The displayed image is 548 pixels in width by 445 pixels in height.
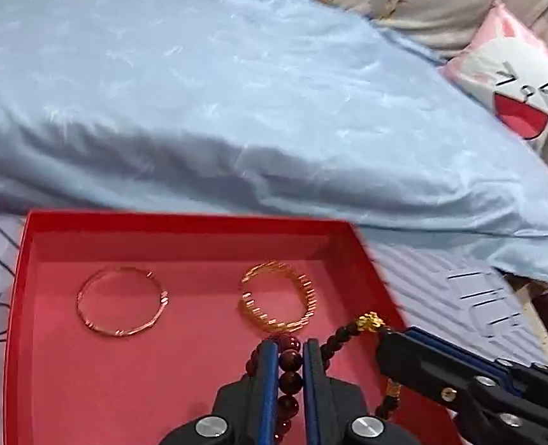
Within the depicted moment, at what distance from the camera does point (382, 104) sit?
599 mm

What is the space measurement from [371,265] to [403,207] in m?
0.21

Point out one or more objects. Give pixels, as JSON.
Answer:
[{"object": "dark red bead bracelet", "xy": [286, 384]}]

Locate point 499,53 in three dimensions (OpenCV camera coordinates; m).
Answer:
(0.637, -0.499, 0.917)

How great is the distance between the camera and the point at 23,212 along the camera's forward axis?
344 millimetres

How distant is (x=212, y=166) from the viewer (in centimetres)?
37.4

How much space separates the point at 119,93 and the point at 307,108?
0.23m

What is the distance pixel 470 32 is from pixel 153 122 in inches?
44.43

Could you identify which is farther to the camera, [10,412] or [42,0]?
[42,0]

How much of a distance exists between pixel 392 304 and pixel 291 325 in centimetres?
7.3

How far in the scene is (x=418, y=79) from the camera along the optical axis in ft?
2.82

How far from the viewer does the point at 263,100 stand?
1.481ft

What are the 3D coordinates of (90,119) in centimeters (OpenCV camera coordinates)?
(-16.7, -9.5, 32.1)

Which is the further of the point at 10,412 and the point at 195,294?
the point at 195,294

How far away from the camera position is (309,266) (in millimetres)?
323

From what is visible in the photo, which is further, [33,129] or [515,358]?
[515,358]

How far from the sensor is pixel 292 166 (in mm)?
395

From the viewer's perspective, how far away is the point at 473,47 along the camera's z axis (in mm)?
972
